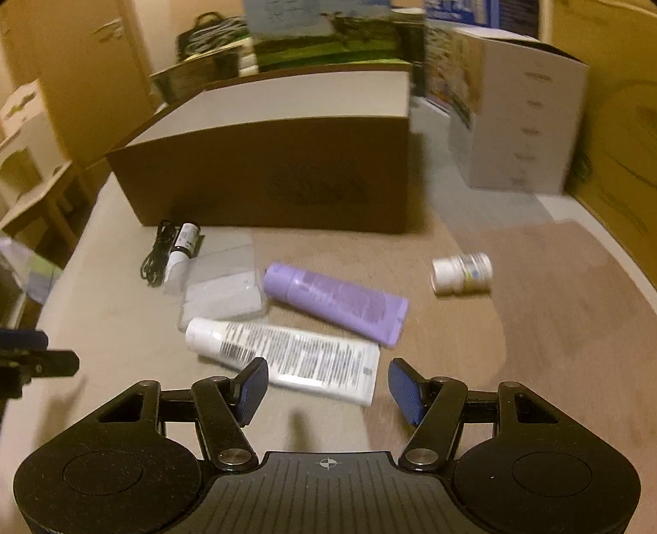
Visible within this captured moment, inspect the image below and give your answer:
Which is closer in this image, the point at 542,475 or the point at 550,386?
the point at 542,475

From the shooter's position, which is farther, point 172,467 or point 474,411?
point 474,411

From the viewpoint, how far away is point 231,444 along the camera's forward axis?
2.35 inches

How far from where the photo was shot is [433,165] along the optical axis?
0.390 meters

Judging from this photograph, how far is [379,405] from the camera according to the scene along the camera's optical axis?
191mm

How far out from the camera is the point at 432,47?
48.1 cm

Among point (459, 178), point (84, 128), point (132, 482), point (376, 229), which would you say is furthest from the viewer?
point (84, 128)

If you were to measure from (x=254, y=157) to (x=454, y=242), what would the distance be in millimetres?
200

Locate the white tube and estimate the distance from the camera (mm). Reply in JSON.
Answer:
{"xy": [285, 357], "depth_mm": 210}

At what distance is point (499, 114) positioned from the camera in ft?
0.902

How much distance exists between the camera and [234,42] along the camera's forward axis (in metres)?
0.909

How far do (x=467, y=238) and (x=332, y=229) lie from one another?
133 millimetres

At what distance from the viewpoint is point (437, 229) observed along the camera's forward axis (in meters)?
0.302

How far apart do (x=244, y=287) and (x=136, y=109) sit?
1818mm

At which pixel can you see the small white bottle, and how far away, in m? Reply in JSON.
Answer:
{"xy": [461, 274], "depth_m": 0.229}

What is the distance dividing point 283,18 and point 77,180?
1.402m

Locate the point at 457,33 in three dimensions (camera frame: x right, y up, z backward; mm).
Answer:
(153, 283, -283)

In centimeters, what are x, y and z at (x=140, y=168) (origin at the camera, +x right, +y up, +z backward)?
(-21.1, 11.4, -30.3)

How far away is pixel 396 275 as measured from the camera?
266mm
